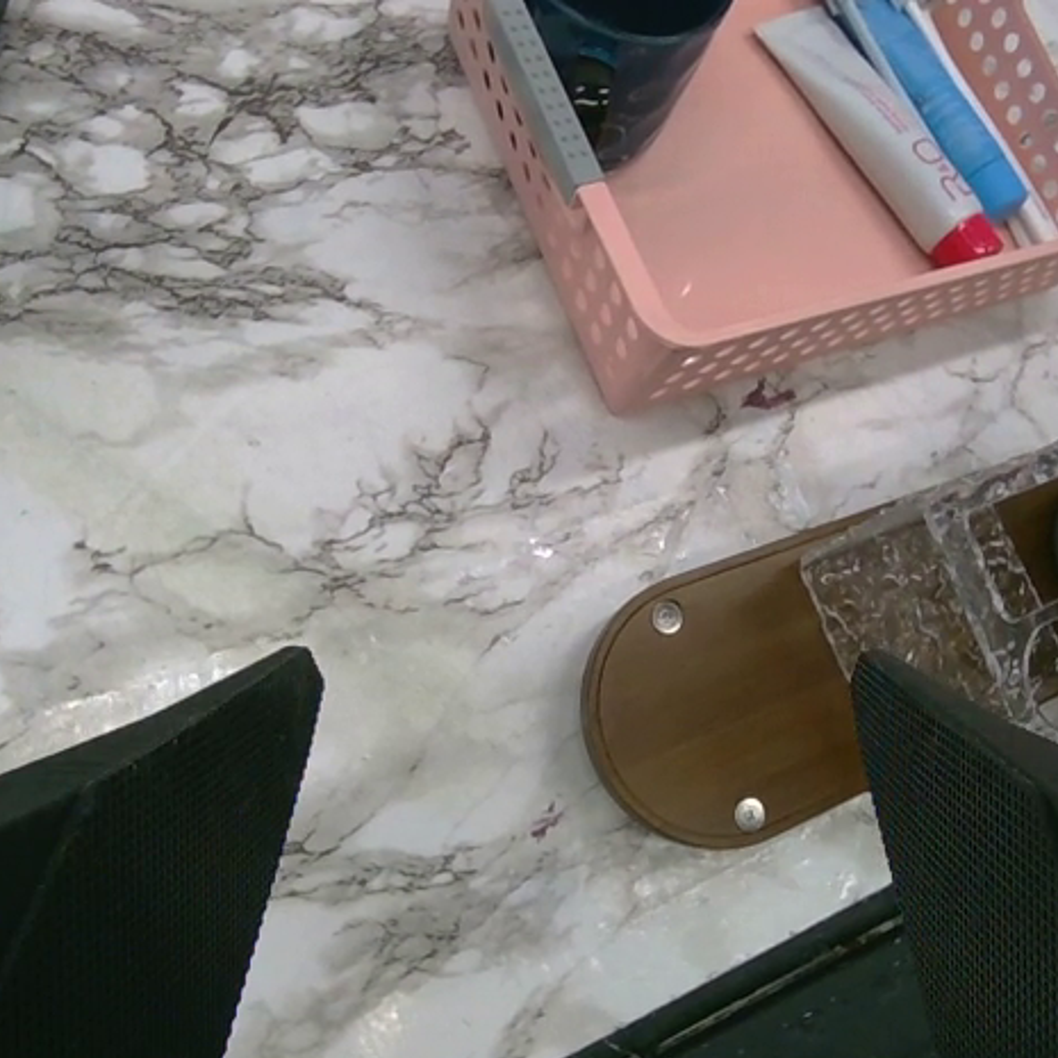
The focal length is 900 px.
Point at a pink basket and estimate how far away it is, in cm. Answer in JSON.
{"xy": [799, 319], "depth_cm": 30.7}
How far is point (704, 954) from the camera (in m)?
0.329
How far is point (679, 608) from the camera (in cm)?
32.9
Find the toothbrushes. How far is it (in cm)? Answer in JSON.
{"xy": [1036, 221], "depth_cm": 44.9}
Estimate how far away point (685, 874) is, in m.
0.334
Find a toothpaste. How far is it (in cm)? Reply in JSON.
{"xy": [890, 137], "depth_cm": 41.8}
